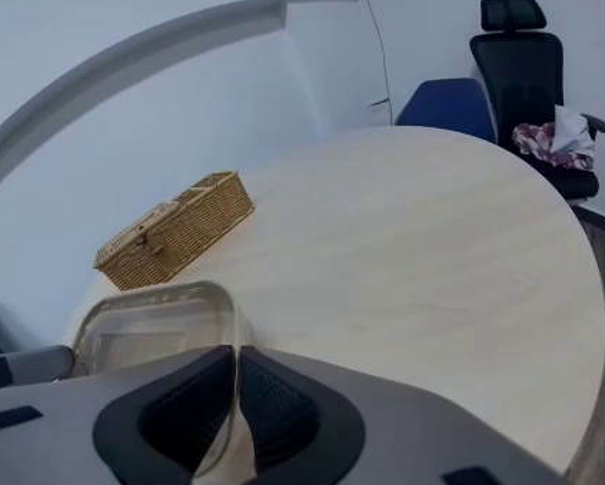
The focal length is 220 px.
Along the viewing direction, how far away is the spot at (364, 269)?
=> ~23.0 centimetres.
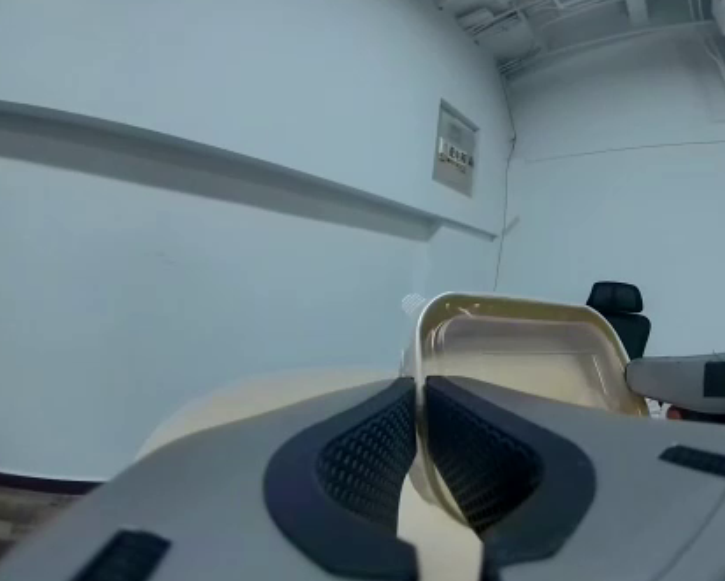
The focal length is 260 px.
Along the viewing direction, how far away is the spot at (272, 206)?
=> ~107.5 centimetres.
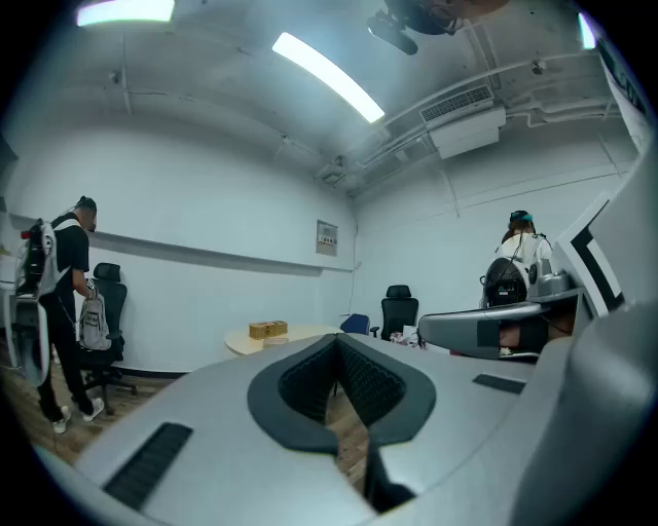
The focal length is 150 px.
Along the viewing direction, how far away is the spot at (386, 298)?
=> ~212.3 centimetres.
